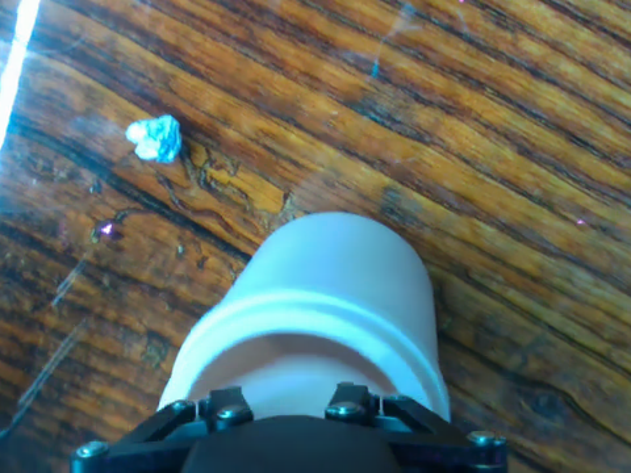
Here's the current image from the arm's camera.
The spot at pixel (381, 356) or the spot at pixel (393, 120), which one's closer?
1: the spot at pixel (393, 120)
2: the spot at pixel (381, 356)
2: the spot at pixel (381, 356)
Can you tell me whether the spot at pixel (401, 279) or the spot at pixel (619, 447) is closer to the camera?
1: the spot at pixel (401, 279)
2: the spot at pixel (619, 447)
1: the spot at pixel (401, 279)
What is the distance between the camera and the spot at pixel (253, 120)?
1: 38.3 centimetres
2: 21.3 centimetres
1: 38.3 centimetres
Report the depth difference of the spot at pixel (542, 334) with respect to the spot at pixel (310, 291).
1: 6.8 centimetres
2: 3.3 centimetres
3: 14.3 centimetres
4: 1.6 centimetres
3: 14.3 centimetres
How far is the spot at pixel (381, 356) located from the spot at pixel (253, 120)?
1: 19.1 centimetres
2: 10.0 centimetres
1: 19.1 centimetres
